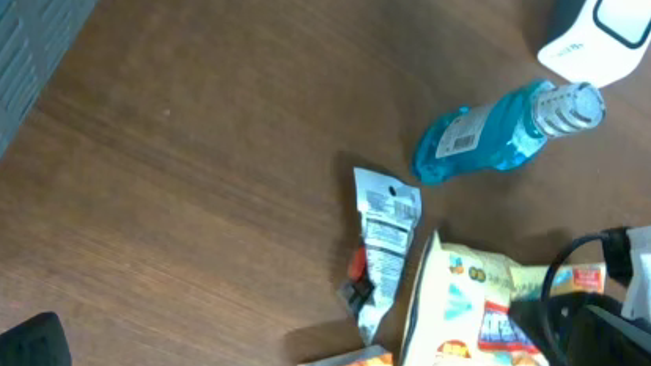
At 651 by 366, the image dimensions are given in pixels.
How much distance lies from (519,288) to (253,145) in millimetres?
271

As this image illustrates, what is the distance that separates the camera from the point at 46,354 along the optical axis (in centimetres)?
9.0

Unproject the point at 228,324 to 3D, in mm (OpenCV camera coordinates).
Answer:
(-74, 108, 396)

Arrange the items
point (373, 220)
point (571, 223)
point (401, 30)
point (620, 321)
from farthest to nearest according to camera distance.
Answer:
point (571, 223) > point (401, 30) > point (373, 220) > point (620, 321)

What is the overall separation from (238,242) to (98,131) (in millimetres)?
134

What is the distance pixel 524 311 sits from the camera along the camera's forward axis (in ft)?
1.458

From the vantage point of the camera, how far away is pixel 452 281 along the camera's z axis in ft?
1.441

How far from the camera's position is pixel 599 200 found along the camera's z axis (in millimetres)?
557

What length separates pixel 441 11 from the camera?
50.2 centimetres

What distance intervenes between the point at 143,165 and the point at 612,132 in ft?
1.650

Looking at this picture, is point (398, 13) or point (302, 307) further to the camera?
point (398, 13)

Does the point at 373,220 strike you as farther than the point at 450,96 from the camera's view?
No

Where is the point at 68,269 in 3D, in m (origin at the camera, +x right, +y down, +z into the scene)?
(-0.180, 0.060, 0.357)

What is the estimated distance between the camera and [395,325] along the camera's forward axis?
44.9 cm

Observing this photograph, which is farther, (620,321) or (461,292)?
(461,292)

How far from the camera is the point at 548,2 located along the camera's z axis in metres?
0.559

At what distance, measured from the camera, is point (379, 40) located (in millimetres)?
472

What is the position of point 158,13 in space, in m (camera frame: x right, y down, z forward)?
(-0.133, -0.135, 0.396)

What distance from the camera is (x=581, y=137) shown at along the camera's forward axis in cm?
55.6

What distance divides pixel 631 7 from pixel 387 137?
0.933ft

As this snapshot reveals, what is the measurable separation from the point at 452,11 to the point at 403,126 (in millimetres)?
137

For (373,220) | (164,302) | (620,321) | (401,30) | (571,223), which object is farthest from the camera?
(571,223)

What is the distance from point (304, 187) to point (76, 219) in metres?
0.174
